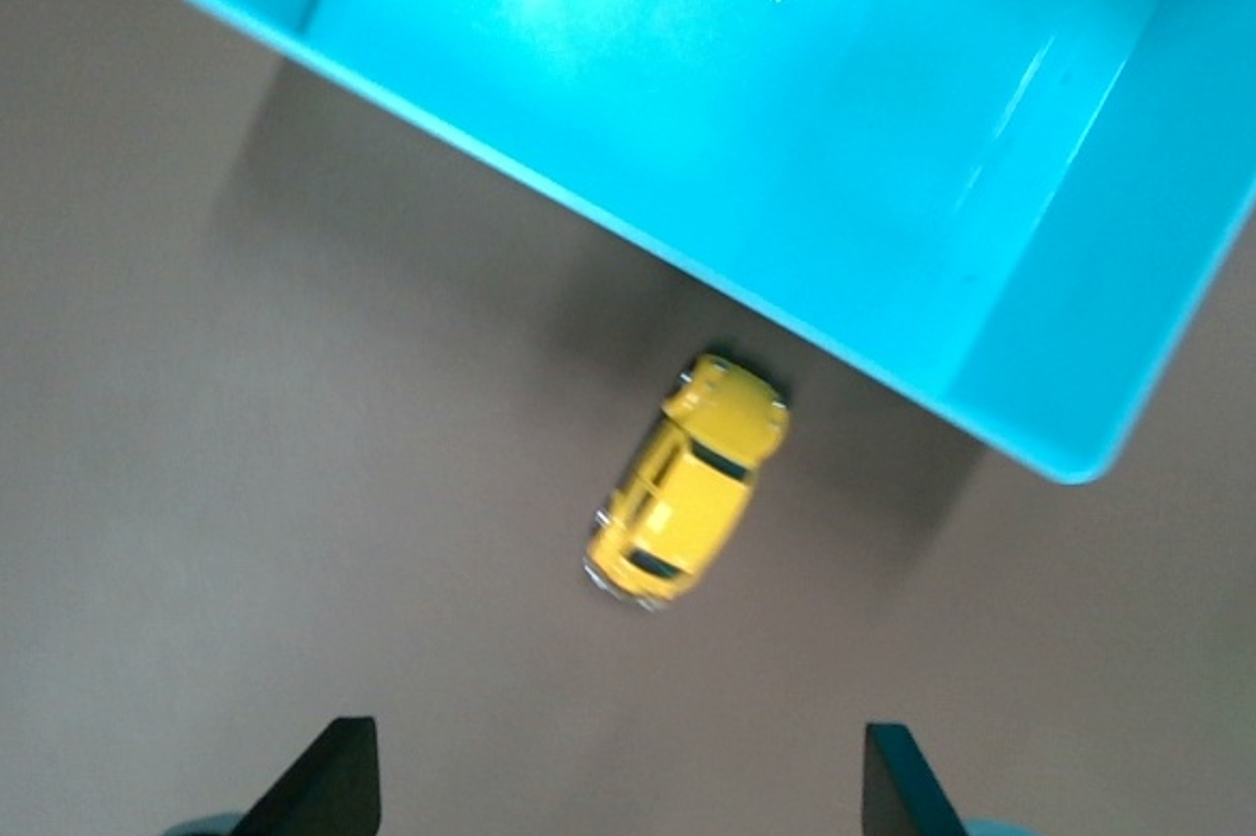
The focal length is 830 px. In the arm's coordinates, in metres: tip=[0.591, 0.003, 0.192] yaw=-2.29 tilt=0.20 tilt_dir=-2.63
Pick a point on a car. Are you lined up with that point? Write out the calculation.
Car: at (680, 500)
Where the gripper would land: (565, 499)
Error right in the image ≈ 0.045 m
Error up in the image ≈ 0.003 m
Image right, in the arm's axes = (cos(yaw), sin(yaw)) = (cos(-2.29), sin(-2.29)) = (-0.659, -0.752)
Image up, in the arm's axes = (-sin(yaw), cos(yaw)) = (0.752, -0.659)
Move = error right × image right + error up × image up = 0.045 × (-0.659, -0.752) + 0.003 × (0.752, -0.659) = (-0.027, -0.036) m
Target = tip + move = (0.591, 0.003) + (-0.027, -0.036) = (0.564, -0.033) m
Length of the move = √((-0.027)² + (-0.036)²) = 0.045 m
Lined up (within 0.02 m)? 0.045 ≥ 0.02, so no
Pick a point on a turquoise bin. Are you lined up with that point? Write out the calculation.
Turquoise bin: at (974, 153)
Where the gripper would land: (565, 499)
Error right in the image ≈ 0.183 m
Error up in the image ≈ 0.145 m
Image right, in the arm's axes = (cos(yaw), sin(yaw)) = (cos(-2.29), sin(-2.29)) = (-0.659, -0.752)
Image up, in the arm's axes = (-sin(yaw), cos(yaw)) = (0.752, -0.659)
Move = error right × image right + error up × image up = 0.183 × (-0.659, -0.752) + 0.145 × (0.752, -0.659) = (-0.012, -0.233) m
Target = tip + move = (0.591, 0.003) + (-0.012, -0.233) = (0.579, -0.230) m
Length of the move = √((-0.012)² + (-0.233)²) = 0.233 m
Lined up (within 0.02 m)? 0.233 ≥ 0.02, so no
